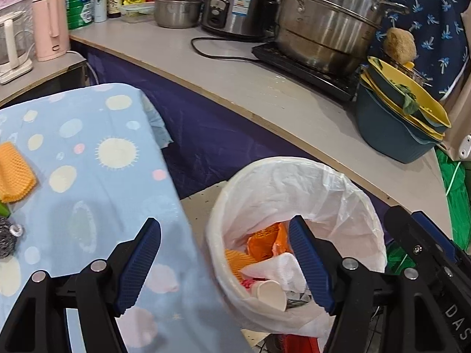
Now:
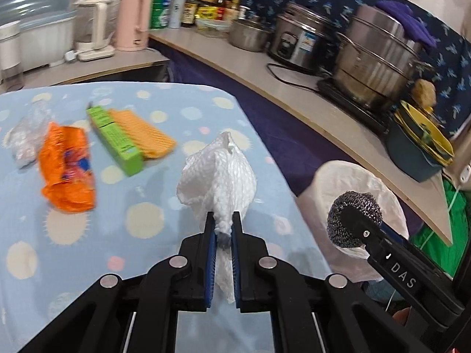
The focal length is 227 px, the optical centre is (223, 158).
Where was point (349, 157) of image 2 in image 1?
[292, 147]
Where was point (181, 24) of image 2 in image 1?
[108, 15]
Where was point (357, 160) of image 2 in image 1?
[305, 149]
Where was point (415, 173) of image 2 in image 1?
[398, 153]
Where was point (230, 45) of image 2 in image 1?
[157, 26]
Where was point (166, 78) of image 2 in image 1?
[88, 79]
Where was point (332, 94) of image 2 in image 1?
[274, 61]
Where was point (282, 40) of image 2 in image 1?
[211, 8]
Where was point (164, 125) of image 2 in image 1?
[37, 152]
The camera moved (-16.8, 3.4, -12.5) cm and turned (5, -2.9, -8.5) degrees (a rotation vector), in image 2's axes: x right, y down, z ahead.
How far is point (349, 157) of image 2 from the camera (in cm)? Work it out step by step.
Match in image 1: (292, 147)
Lens distortion: too large to triangulate
Depth: about 49.5 cm
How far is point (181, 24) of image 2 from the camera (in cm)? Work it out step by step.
Match in image 1: (108, 15)
Lens distortion: too large to triangulate
Depth: about 97.8 cm
